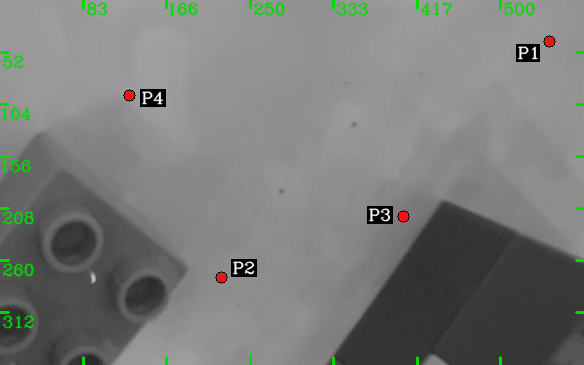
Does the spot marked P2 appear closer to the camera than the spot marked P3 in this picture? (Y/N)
Y

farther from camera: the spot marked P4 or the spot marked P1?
That's the spot marked P1.

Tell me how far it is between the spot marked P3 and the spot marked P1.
Around 53 millimetres, point to point.

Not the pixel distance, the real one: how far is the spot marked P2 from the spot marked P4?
~47 millimetres

